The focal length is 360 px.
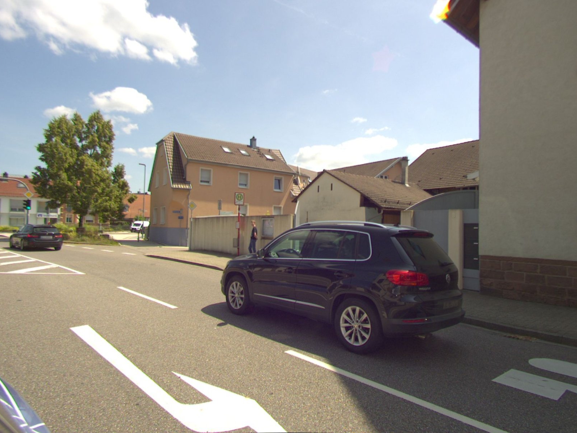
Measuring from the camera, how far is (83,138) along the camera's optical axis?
32691 millimetres

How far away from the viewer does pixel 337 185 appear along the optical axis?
24.5 m

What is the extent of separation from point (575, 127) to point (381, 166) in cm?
3749

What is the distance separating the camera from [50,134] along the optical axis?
31.1 m

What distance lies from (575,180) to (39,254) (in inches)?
856

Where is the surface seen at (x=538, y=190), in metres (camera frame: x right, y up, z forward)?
(5.35, 0.55, 7.61)

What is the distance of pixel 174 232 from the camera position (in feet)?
97.4

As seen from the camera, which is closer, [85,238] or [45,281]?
[45,281]

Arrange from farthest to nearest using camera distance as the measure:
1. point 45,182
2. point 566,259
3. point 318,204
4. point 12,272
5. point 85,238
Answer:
point 45,182 → point 85,238 → point 318,204 → point 12,272 → point 566,259

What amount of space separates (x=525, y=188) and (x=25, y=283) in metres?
12.0

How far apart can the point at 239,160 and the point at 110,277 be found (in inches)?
948

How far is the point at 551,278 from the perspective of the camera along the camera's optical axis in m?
7.38

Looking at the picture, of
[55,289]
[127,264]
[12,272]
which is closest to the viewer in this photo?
[55,289]

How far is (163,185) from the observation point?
31384 millimetres

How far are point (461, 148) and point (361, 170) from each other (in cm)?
1405

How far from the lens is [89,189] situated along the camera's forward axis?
116ft

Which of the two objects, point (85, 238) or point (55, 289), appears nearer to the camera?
point (55, 289)

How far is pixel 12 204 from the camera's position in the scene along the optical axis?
208ft

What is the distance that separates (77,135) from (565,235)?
117 ft

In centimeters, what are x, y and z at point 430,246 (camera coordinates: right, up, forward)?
(160, -33, 404)

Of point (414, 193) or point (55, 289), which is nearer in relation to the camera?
point (55, 289)

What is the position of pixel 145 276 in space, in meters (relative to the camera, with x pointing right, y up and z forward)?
(-4.35, -1.76, 11.02)

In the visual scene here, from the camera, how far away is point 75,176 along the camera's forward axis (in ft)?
101
